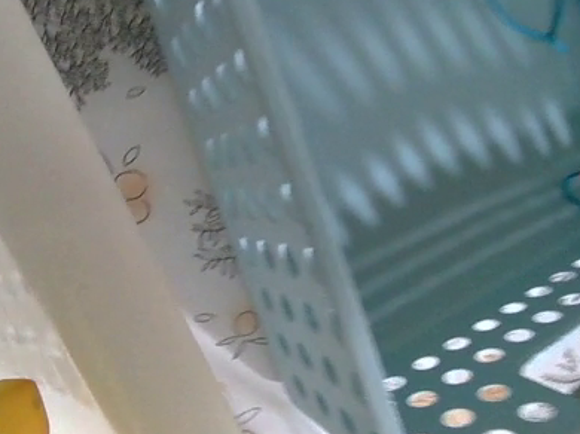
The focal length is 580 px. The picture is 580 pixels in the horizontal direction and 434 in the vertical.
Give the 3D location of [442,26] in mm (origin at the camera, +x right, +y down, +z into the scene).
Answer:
(61, -76, 225)

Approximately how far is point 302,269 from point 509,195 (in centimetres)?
14.3

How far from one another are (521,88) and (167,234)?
0.531ft

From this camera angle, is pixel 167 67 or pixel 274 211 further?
pixel 167 67

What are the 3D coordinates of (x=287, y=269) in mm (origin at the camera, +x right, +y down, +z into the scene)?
(0, 13, 142)

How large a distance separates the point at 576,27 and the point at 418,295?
0.145 m

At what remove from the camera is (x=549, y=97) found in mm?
249

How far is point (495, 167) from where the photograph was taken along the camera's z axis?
237mm

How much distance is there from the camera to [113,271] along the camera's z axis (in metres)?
0.078

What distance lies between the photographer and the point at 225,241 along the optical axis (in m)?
0.191

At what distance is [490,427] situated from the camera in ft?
0.508

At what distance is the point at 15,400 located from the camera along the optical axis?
0.297ft

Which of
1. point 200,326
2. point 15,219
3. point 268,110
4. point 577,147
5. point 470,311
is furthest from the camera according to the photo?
point 577,147

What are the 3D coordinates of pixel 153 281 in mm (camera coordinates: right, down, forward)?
(-18, 9, 80)

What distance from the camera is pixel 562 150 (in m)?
0.253

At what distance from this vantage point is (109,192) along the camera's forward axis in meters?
0.078

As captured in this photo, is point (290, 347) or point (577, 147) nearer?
point (290, 347)

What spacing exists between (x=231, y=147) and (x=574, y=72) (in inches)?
7.31

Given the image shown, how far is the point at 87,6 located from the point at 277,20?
0.200ft

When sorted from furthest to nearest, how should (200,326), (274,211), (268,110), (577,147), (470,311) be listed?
1. (577,147)
2. (470,311)
3. (200,326)
4. (274,211)
5. (268,110)

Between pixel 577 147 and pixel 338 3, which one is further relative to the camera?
pixel 577 147

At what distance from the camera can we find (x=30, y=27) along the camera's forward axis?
0.074 m

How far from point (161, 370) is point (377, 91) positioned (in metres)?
0.157
